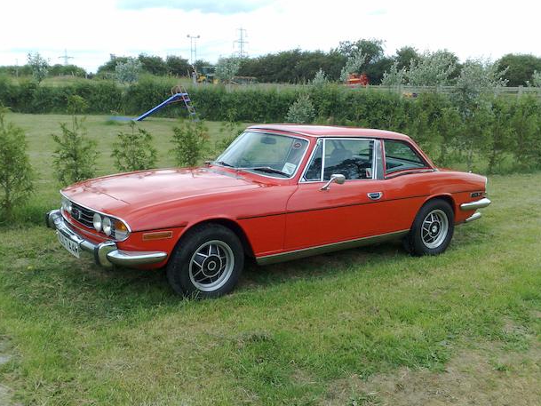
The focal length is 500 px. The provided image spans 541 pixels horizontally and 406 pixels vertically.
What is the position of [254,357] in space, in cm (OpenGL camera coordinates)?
(-11, -104, -333)

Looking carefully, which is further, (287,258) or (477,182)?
(477,182)

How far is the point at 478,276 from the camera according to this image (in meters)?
5.00

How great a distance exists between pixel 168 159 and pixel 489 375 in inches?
382

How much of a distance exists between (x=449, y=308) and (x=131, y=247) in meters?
2.69

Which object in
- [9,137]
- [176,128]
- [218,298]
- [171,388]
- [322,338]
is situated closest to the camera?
[171,388]

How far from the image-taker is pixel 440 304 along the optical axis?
14.2ft

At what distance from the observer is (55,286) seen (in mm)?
4416

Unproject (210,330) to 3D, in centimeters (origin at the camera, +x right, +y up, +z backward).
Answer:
(-45, -96, -370)

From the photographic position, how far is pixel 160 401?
285 centimetres

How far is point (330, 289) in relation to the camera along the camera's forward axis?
4.61 metres

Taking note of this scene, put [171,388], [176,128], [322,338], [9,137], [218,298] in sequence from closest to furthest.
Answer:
1. [171,388]
2. [322,338]
3. [218,298]
4. [9,137]
5. [176,128]

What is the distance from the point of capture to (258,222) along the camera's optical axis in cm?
439

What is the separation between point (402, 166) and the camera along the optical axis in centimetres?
579

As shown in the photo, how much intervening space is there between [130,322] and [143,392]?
0.99m

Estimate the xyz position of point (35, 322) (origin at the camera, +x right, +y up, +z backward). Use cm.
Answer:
(-176, -90, -369)

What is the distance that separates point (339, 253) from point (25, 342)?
141 inches

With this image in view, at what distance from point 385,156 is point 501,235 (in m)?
2.30

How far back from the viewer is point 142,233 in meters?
3.85

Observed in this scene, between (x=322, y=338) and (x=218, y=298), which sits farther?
(x=218, y=298)

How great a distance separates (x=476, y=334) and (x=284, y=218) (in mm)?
1845

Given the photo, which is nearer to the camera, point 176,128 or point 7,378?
point 7,378

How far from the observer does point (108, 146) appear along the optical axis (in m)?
14.7
